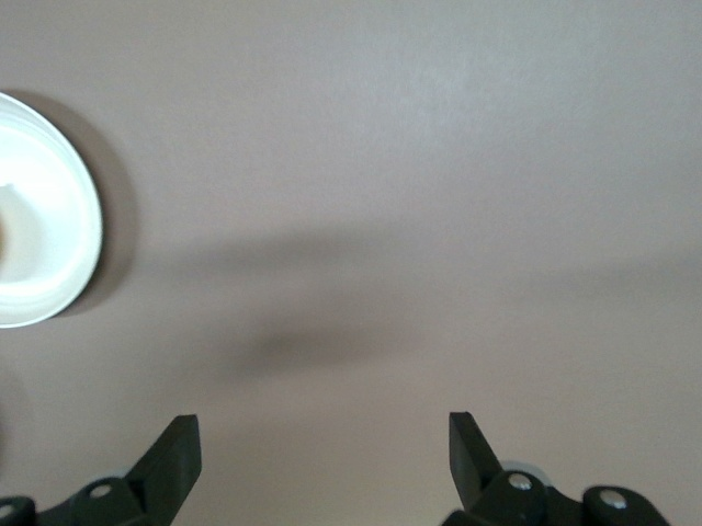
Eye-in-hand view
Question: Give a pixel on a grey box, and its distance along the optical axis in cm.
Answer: not in frame

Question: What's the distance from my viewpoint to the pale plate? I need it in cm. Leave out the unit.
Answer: 35.3

